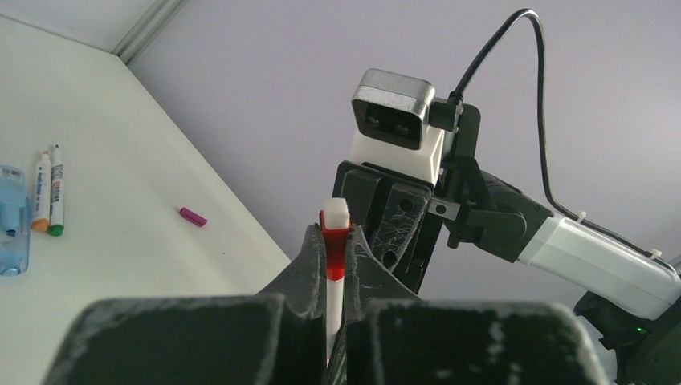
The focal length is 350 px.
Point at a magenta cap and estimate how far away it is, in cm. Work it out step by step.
Pixel: (193, 217)
Opposite edges: (178, 210), (205, 224)
Size in pixels = sqrt((205 - 178)^2 + (224 - 210)^2) = 30 px
Physical size: about 4.3 cm
Depth = focal length * physical size / size in pixels = 350 * 4.3 / 30 = 50.2 cm
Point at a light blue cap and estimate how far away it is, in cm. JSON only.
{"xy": [11, 225], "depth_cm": 28.7}
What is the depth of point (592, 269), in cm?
31.8
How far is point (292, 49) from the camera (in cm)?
69.0
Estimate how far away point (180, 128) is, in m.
0.736
